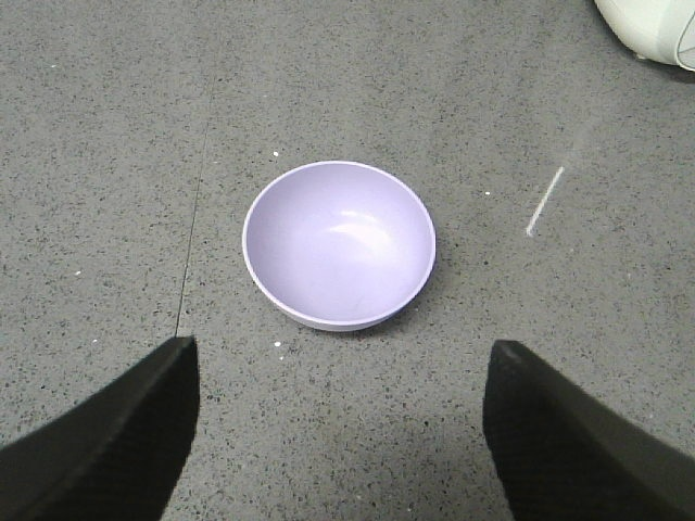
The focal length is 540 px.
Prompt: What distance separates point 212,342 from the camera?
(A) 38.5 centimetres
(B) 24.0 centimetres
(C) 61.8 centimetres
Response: (A) 38.5 centimetres

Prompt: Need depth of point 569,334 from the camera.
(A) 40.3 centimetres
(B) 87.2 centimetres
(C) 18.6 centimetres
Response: (A) 40.3 centimetres

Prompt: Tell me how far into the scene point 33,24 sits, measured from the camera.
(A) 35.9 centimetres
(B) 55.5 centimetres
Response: (B) 55.5 centimetres

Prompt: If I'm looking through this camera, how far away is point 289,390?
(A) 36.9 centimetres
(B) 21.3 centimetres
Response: (A) 36.9 centimetres

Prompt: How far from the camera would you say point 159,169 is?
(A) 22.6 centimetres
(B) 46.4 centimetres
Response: (B) 46.4 centimetres

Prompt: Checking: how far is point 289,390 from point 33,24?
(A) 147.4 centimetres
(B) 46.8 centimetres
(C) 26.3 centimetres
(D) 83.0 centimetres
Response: (B) 46.8 centimetres

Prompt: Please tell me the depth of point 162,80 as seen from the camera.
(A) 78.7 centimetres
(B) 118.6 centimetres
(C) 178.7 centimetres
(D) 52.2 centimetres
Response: (D) 52.2 centimetres

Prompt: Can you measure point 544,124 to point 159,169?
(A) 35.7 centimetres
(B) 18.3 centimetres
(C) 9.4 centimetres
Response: (A) 35.7 centimetres

